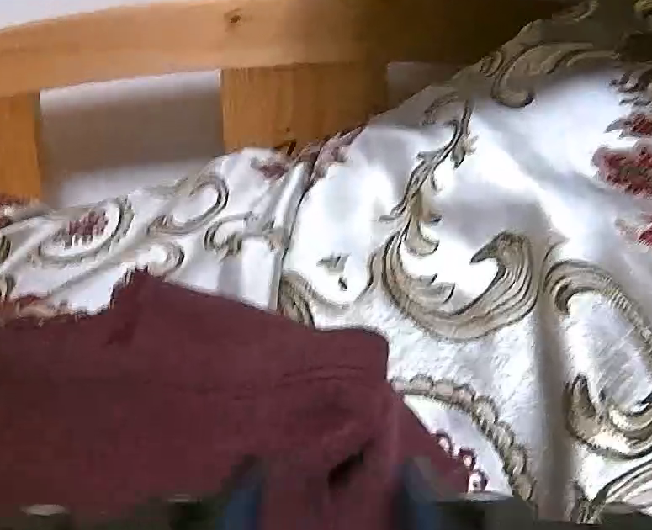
In this picture, how far from the camera is the spot at pixel x=619, y=286 (centimetres)? Answer: approx. 19.7 cm
What's the range from the camera to the spot at pixel x=283, y=410 (centimetres)? Answer: approx. 16.7 cm
Measured from the camera, is the spot at pixel x=458, y=358 farther than the spot at pixel x=561, y=389? Return a boolean. Answer: true
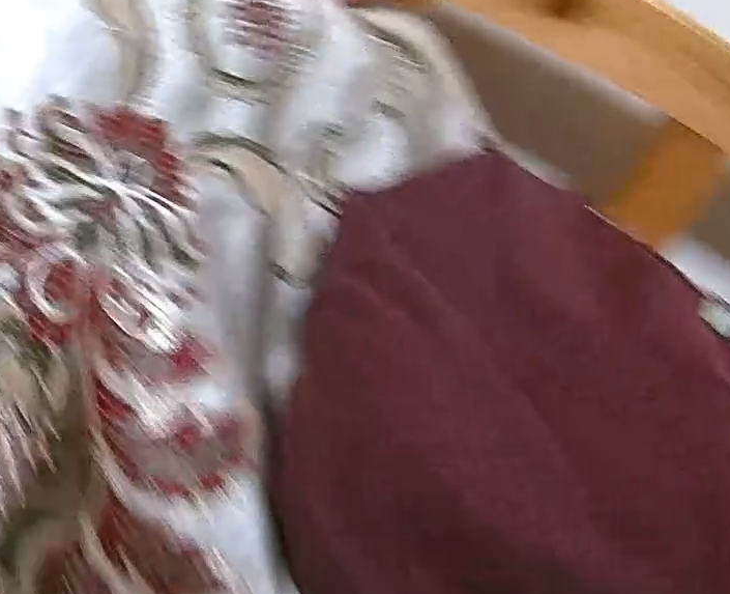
In this picture, how far from the camera is the spot at pixel x=628, y=59 (centimetres)? Answer: approx. 38.8 cm
What's the range from the camera to the spot at pixel x=61, y=90 (centimetres)? Answer: approx. 22.7 cm
Measured from the camera, is the spot at pixel x=625, y=122 farther than the spot at pixel x=118, y=488? Return a boolean. Answer: true
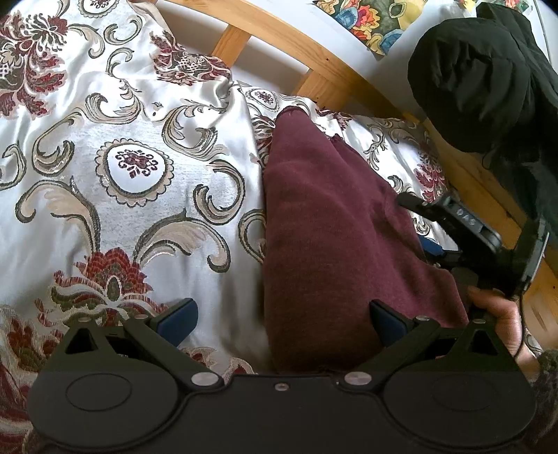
In this picture, how far from the camera is the spot at pixel x=210, y=36 (centimetres)? Answer: approx. 34.7 cm
What's the range from the camera to the spot at pixel x=422, y=72 (centimetres)? Answer: approx. 32.2 cm
Measured from the camera, is the spot at pixel x=301, y=183 farther than the spot at pixel x=74, y=321? Return a boolean. Answer: true
